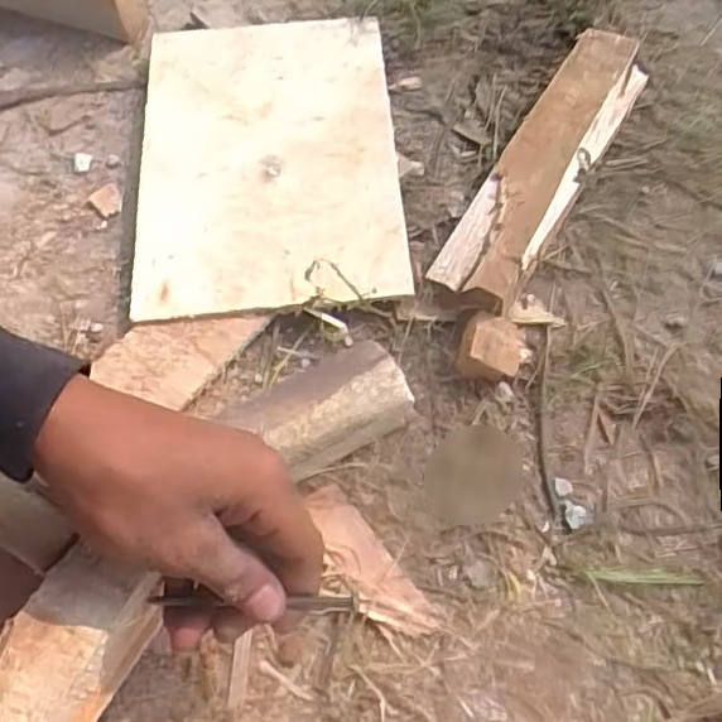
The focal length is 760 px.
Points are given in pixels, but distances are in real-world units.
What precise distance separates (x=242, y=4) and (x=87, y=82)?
0.15 metres

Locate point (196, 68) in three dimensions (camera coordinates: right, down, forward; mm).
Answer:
(-127, -225, 589)

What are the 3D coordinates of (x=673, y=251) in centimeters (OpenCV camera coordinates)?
(21.2, -7.4, 51.9)

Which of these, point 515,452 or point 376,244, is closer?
point 515,452

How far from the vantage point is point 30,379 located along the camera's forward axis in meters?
0.29

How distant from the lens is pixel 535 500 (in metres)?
0.45

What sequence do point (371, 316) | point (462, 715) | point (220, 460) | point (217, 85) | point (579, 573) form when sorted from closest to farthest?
1. point (220, 460)
2. point (462, 715)
3. point (579, 573)
4. point (371, 316)
5. point (217, 85)

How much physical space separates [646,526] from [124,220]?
1.328 feet

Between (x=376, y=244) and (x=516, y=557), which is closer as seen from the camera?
(x=516, y=557)

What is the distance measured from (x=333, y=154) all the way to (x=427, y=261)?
113mm

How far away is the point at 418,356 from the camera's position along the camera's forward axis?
48.5 cm

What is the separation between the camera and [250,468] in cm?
31.0

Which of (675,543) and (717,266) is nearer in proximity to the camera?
(675,543)

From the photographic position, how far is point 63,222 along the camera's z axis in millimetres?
551

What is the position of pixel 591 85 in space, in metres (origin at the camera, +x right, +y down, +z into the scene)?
(0.162, -0.193, 0.535)

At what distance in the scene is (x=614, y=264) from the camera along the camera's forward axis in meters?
0.52

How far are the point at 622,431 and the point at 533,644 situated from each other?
14.2 cm

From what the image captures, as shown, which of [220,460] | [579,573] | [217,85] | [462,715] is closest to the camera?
[220,460]

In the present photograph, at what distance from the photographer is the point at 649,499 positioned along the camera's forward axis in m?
0.45

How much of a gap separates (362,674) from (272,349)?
0.21 meters

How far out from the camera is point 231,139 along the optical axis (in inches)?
21.88

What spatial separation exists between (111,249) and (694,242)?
0.40 metres

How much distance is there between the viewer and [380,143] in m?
0.55
